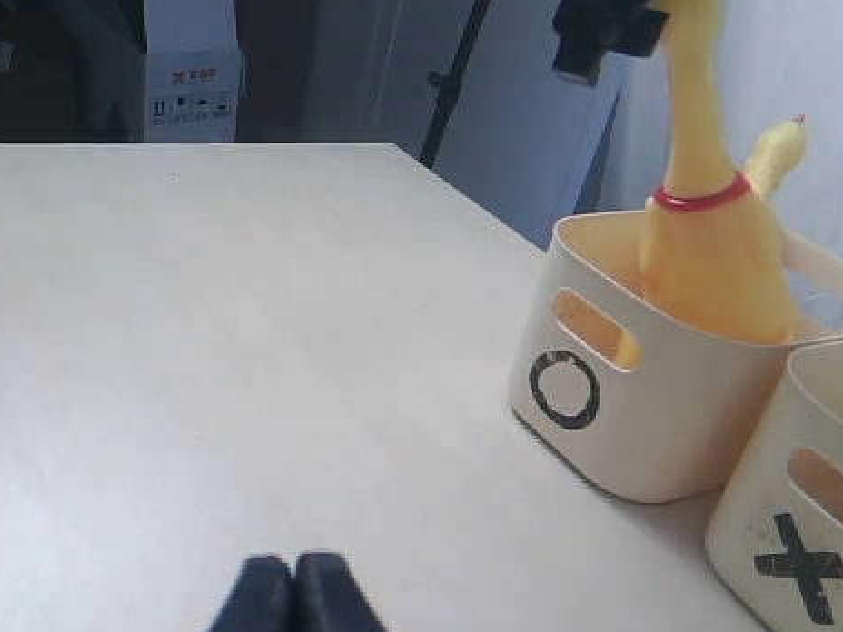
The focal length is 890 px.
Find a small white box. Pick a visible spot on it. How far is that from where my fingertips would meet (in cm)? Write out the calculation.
Where the fingertips would meet: at (289, 616), depth ≈ 12.0 cm
Small white box: at (169, 71), depth ≈ 177.2 cm
Forward = object depth − fingertip depth = 177.2 − 12.0 = 165.2 cm
Right of the fingertips ≈ -24.4 cm
Down from the fingertips ≈ -63.9 cm
Total distance = √(forward² + right² + down²) = √(165.2² + (-24.4)² + (-63.9)²) = 178.8 cm
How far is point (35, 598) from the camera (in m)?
0.467
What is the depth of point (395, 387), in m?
0.691
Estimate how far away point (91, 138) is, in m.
1.985
